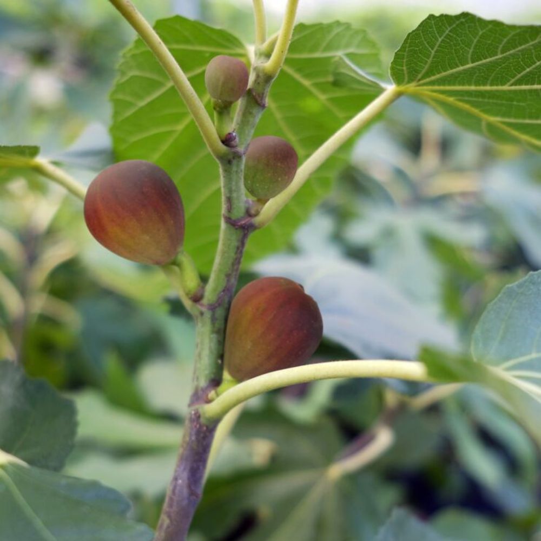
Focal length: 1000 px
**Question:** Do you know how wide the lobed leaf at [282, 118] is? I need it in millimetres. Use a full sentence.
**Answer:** The real width of the lobed leaf at [282, 118] is roughly 107 mm.

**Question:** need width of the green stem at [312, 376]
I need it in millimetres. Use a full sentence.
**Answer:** For the green stem at [312, 376], the width is 6 mm.

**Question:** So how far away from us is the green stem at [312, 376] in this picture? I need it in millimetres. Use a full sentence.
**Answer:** Looking through the camera, the green stem at [312, 376] is about 345 mm away.

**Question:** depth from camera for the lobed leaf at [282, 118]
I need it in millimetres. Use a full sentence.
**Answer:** The range from the camera to the lobed leaf at [282, 118] is 484 mm.

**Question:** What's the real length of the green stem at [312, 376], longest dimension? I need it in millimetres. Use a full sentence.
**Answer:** Judging from the image, the green stem at [312, 376] is about 78 mm long.

